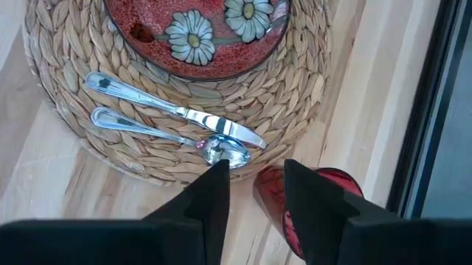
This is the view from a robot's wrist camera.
How far must you still advance to be level with the red cup @ (271, 193)?
Measured along the approach axis, the fingertips are short of the red cup @ (271, 193) by 0.116 metres.
Sideways, where's the red cup @ (271, 193) compared to the fingertips?
In the left-right direction, the red cup @ (271, 193) is displaced from the claw by 0.027 metres to the right.
Along the tool's pointing axis, how far past the tip is the spoon @ (173, 136)?
In the gripper's forward direction, the gap from the tips to the spoon @ (173, 136) measures 0.164 metres.
Based on this wrist cam shot, is the spoon @ (173, 136) left of where the TCP is now? Answer yes or no.
yes
Where does the knife @ (177, 110) sit, left or right, with respect to the gripper?
Relative to the end effector, the knife @ (177, 110) falls on the left.
Along the approach direction, how far is the knife @ (177, 110) past the fingertips?
Measured along the approach axis, the fingertips are short of the knife @ (177, 110) by 0.173 metres.
